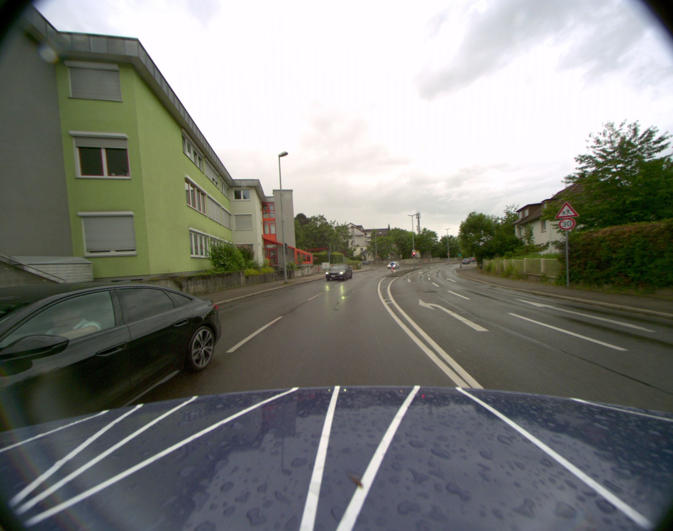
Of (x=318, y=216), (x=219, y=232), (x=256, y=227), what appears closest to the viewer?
(x=219, y=232)

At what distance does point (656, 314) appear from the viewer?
6.42 metres

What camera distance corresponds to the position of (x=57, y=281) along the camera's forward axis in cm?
821

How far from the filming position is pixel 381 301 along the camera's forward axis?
10.6 meters

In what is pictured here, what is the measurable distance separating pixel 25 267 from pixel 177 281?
4.50m

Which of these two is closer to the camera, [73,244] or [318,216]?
[73,244]

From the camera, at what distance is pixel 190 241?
15100 mm

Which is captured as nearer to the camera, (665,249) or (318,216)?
(665,249)

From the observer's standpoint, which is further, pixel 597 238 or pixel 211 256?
pixel 211 256

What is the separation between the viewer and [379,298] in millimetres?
11596

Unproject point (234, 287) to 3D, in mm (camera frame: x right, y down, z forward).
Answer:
(-7006, 1278, 15942)

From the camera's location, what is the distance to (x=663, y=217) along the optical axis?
36.4 ft

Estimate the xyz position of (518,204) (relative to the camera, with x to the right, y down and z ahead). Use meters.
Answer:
(34.53, -12.05, 45.10)

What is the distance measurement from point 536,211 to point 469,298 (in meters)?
32.4

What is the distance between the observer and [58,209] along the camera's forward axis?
9.12 m

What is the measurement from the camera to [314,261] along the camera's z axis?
3874 cm

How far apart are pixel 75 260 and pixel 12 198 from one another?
2.51m

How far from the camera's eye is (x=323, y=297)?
1215cm

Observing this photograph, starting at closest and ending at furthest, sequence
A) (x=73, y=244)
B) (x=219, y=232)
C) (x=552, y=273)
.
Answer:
(x=73, y=244)
(x=552, y=273)
(x=219, y=232)

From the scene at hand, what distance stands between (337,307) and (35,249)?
35.3 ft

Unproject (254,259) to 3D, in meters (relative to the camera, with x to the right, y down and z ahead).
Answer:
(-7.58, -0.82, 21.62)

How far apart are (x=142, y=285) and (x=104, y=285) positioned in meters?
1.79

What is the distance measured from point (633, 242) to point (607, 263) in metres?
1.52
